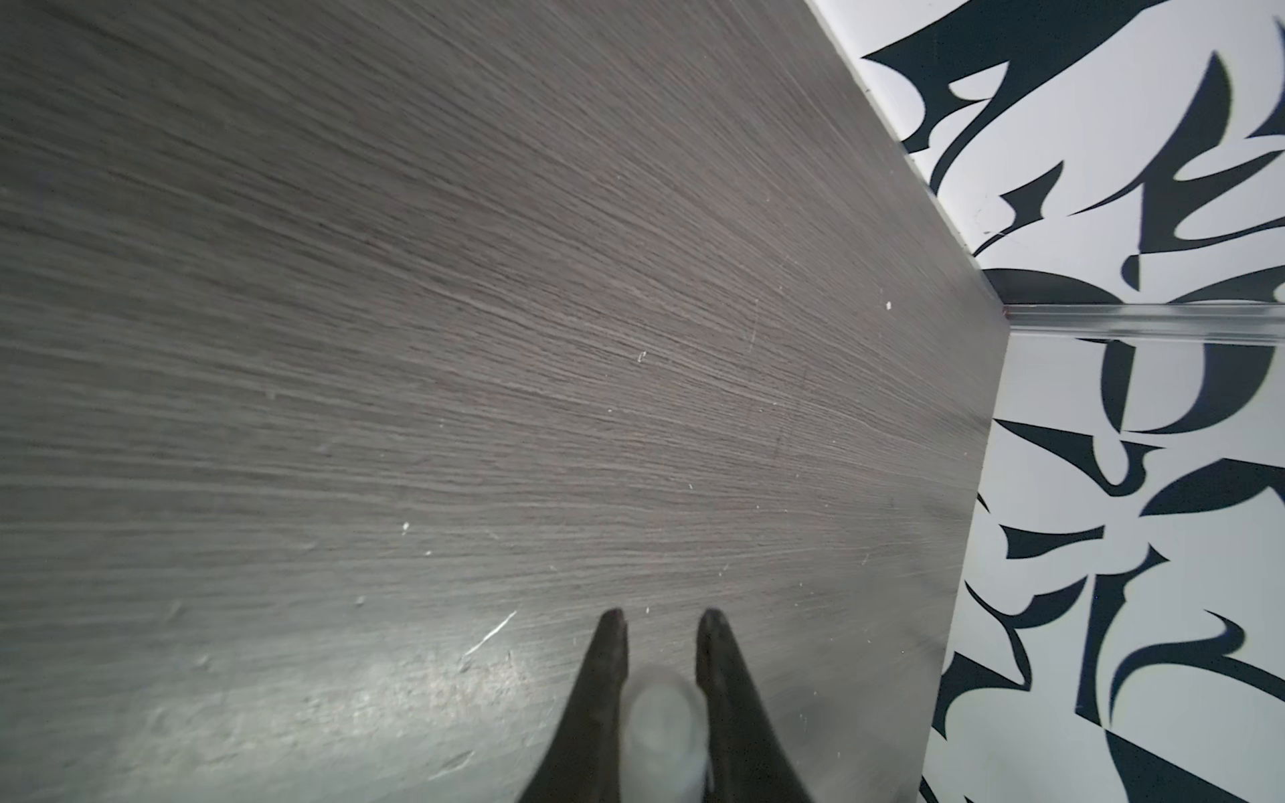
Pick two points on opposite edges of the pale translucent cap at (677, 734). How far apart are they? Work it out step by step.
True span ≈ 1.2 cm
Opposite edges: (619, 734), (709, 734)
Span in pixels = 709 - 619 = 90 px
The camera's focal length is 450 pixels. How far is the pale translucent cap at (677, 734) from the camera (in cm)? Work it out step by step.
Depth = focal length * true span / span in pixels = 450 * 1.2 / 90 = 6.0 cm
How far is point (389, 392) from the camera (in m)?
0.146
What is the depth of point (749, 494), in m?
0.280
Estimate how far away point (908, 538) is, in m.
0.468
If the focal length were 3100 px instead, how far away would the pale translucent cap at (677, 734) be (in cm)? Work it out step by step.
Depth = focal length * true span / span in pixels = 3100 * 1.2 / 90 = 41.3 cm
